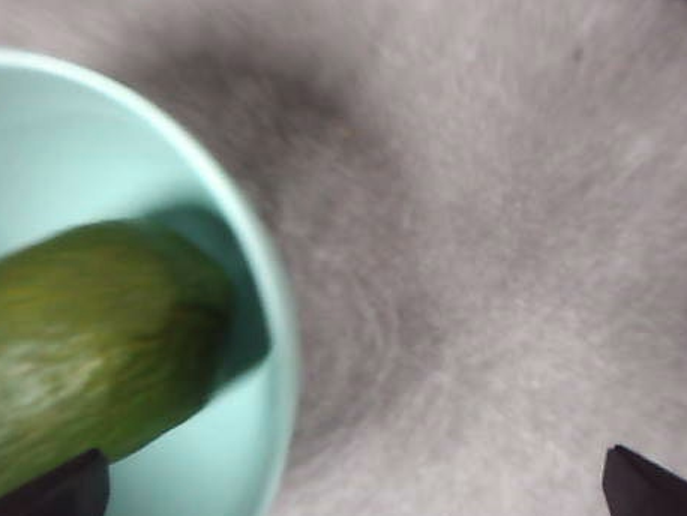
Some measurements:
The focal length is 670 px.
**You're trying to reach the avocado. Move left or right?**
left

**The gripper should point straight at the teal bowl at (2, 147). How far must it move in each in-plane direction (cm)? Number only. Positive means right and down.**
-8.0, -5.0

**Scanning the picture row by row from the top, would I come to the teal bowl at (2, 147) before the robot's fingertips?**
yes

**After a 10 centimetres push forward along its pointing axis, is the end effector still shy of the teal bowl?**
no

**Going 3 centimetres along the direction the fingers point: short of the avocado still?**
no

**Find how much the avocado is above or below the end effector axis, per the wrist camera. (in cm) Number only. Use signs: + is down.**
-1.9

